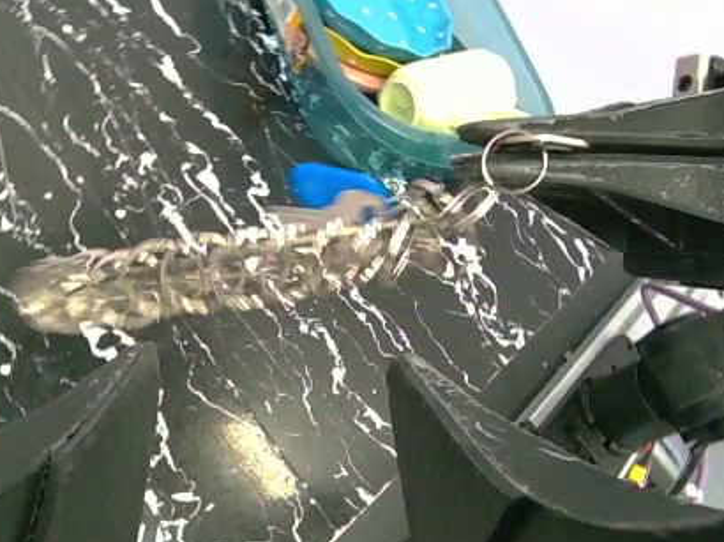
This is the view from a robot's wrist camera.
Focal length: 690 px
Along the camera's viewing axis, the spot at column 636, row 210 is twenty-two centimetres out.
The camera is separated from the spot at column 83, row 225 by forty-four centimetres.
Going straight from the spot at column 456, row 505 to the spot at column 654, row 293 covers seventy-one centimetres.
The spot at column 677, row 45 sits seventy-four centimetres from the camera.
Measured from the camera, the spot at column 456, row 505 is nine centimetres away.
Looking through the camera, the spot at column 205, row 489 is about forty centimetres away.
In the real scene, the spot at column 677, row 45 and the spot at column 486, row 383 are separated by forty-three centimetres, point to point.
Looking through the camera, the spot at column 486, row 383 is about fifty-six centimetres away.
